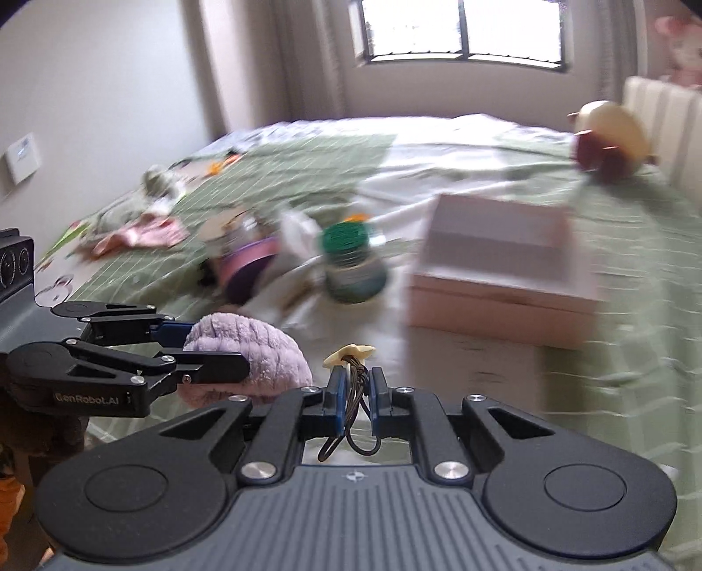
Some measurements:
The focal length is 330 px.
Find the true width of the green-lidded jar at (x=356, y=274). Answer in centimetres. 6.2cm
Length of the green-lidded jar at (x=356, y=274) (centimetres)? 9.3cm
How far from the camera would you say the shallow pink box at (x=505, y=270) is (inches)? 15.3in
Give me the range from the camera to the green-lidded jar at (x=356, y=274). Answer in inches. 13.6in
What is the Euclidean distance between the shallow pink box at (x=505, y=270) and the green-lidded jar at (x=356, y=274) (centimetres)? 19.6cm
